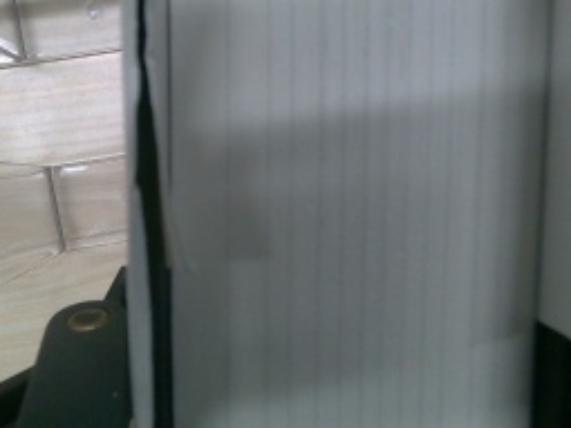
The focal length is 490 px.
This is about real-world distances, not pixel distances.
Quick check: how far is the spot at (377, 214) from the spot at (59, 247)? Round it. -> 9 inches
Estimate the camera's range to the spot at (3, 276). Round it. -> 10 inches
Measure the straight-line distance from the spot at (350, 319) to the spot at (437, 171). Round it. -> 1 inch
Say whether the white book at pixel (350, 216) is located less than 1.4 inches from the camera that shot this. -> No
Not the pixel distance, the real one: how far is the spot at (422, 267) from the spot at (3, 276)? Round it. -> 10 inches
Is the spot at (350, 319) in excess of 1 inch from the lens? -> Yes
Tell me: the spot at (372, 196) or the spot at (59, 247), which is nearer the camera? -> The spot at (372, 196)
